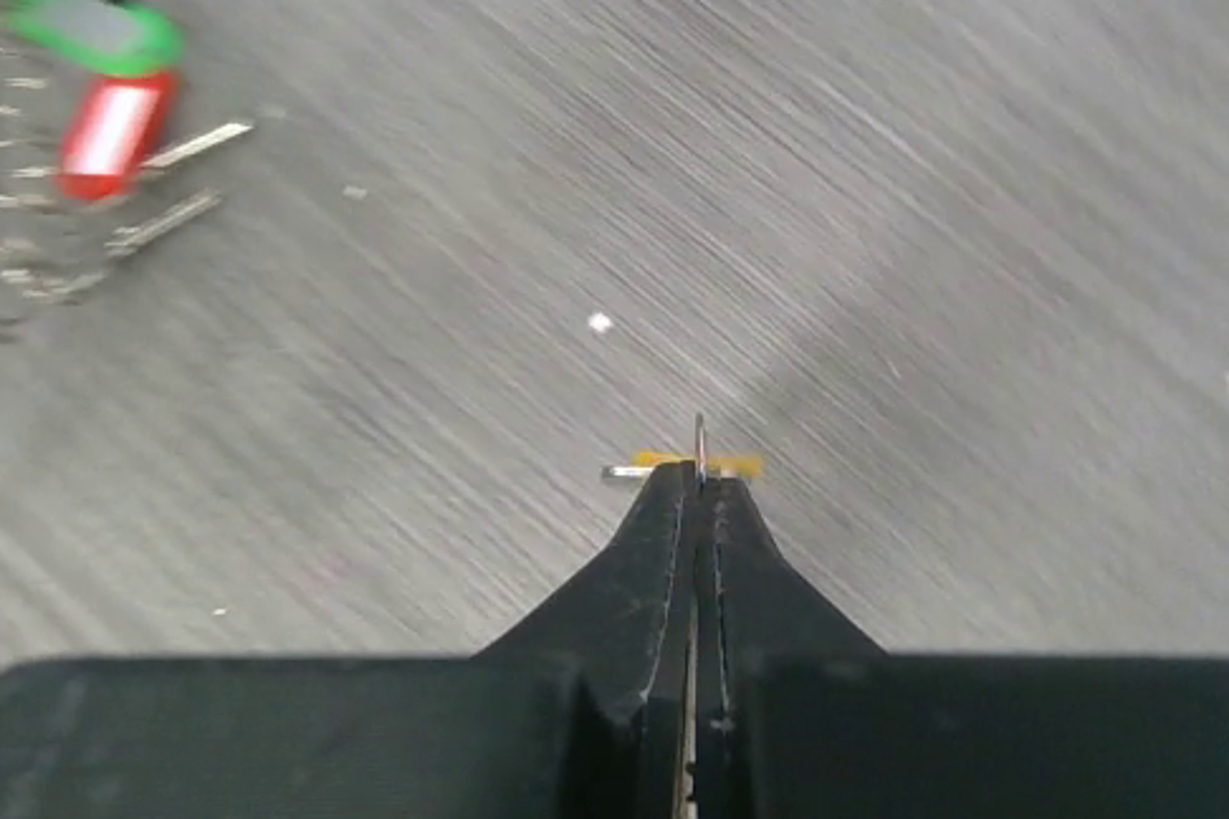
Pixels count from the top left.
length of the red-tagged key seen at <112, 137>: 3.8 cm
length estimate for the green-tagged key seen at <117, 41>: 5.1 cm
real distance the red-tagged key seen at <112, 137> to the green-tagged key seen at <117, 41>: 3.0 cm
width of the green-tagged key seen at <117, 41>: 2.0 cm
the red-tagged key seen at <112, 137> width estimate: 2.3 cm
